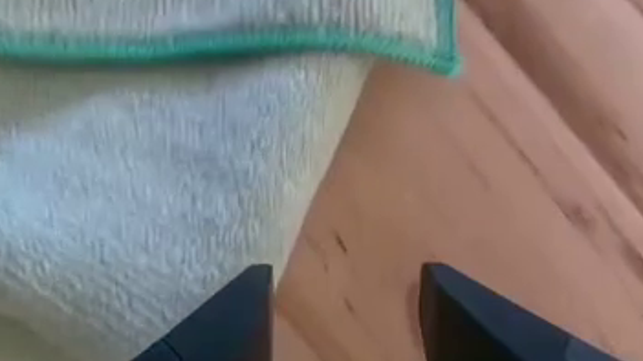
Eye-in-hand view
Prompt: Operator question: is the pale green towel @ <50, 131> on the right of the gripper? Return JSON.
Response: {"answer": false}

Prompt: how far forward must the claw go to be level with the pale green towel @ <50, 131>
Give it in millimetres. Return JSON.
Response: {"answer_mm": 46}

